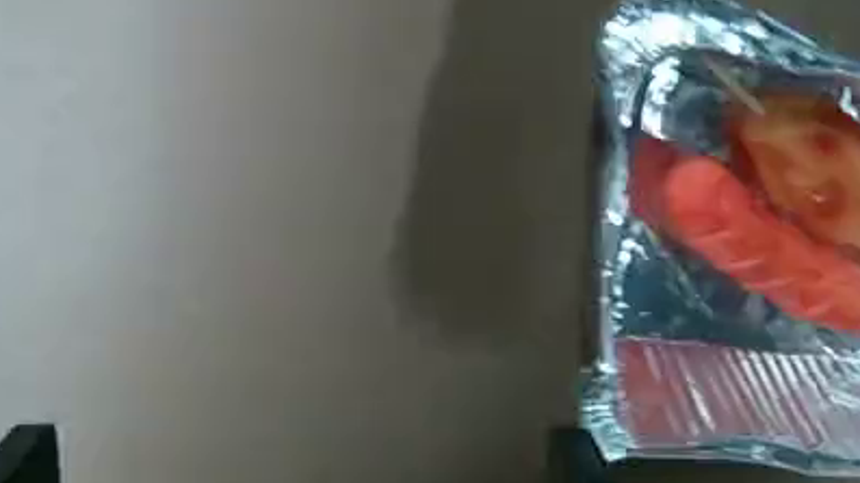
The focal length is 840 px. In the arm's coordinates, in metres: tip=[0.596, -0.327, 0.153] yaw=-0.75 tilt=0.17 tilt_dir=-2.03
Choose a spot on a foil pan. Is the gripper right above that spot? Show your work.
Foil pan: pixel (707, 373)
Going straight down, the gripper lands at: (315, 186)
Offset right in the picture ≈ 0.147 m
Offset up in the picture ≈ -0.073 m
Picture right, in the arm's axes = (cos(yaw), sin(yaw)) = (cos(-0.75), sin(-0.75)) = (0.732, -0.682)
Picture up, in the arm's axes = (-sin(yaw), cos(yaw)) = (0.682, 0.732)
Move = offset right * picture right + offset up * picture up = 0.147 * (0.732, -0.682) + (-0.073) * (0.682, 0.732) = (0.058, -0.154) m
Goal = tip + move = (0.596, -0.327) + (0.058, -0.154) = (0.654, -0.481) m
Distance to move = sqrt(0.058^2 + (-0.154)^2) = 0.165 m
Lined up (within 0.02 m)? 0.165 >= 0.02, so no
